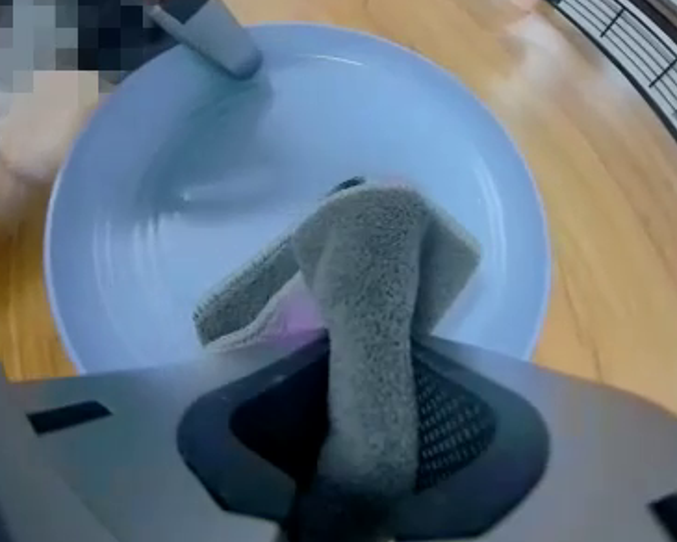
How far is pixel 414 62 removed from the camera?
0.510 ft

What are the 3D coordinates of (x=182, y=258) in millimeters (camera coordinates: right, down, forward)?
(-76, -3, 132)

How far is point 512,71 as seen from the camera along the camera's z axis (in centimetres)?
22.8

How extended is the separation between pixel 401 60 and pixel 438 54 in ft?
0.327

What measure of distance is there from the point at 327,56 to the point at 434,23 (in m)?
0.194

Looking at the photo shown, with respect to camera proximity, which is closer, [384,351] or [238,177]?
[384,351]

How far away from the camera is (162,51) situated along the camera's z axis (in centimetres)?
11.9

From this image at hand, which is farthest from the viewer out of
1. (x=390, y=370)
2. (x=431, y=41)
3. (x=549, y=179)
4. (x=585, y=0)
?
(x=585, y=0)

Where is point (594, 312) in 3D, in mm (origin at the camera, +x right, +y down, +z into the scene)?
(185, 43, 163)

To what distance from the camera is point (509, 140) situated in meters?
0.146

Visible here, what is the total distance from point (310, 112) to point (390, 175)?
0.068m

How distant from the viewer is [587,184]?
196 mm

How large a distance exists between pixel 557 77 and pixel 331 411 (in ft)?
1.487

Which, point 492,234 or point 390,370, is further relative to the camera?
point 492,234

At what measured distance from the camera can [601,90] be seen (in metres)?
0.275

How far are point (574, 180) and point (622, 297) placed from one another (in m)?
0.113

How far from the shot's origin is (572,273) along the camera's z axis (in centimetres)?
16.8

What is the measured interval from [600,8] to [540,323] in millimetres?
6051

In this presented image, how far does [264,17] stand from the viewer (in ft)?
0.624

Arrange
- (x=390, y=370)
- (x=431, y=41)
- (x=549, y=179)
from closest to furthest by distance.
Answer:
(x=390, y=370)
(x=549, y=179)
(x=431, y=41)

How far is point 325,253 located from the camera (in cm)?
10.8

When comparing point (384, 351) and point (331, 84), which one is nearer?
point (384, 351)

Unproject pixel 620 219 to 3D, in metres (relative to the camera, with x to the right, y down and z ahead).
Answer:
(0.275, -0.032, 0.193)
